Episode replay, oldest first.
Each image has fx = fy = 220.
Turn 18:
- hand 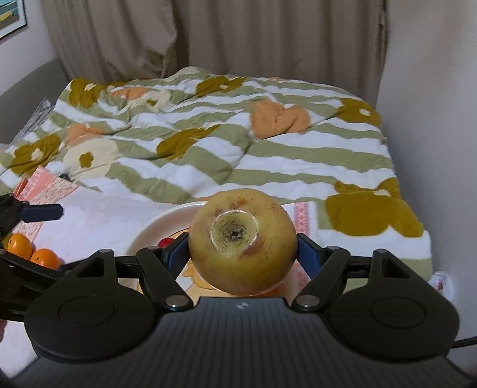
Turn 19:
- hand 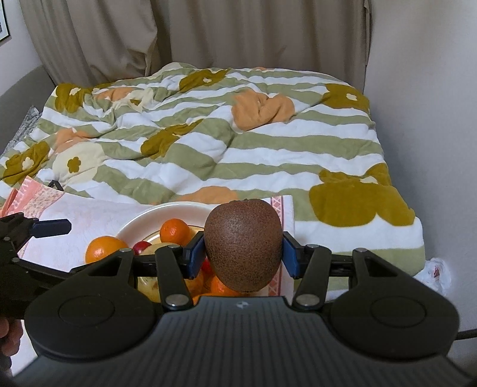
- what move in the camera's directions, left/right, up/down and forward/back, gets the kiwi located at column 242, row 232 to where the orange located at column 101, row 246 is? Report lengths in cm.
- 14.7 centimeters to the left, 4.0 centimeters down, 7.7 centimeters forward
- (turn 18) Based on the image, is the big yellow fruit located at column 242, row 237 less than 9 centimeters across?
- yes
